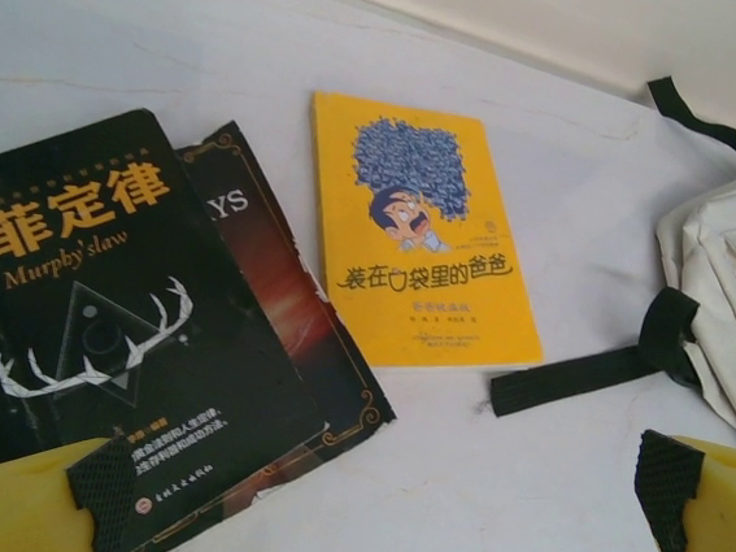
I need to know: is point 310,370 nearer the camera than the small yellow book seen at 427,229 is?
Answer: Yes
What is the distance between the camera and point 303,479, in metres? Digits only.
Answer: 0.271
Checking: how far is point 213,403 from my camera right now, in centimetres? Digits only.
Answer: 24.3
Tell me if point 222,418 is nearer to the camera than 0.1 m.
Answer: No
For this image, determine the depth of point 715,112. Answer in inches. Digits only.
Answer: 23.4
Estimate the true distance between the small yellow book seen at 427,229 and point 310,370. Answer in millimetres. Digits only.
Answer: 139
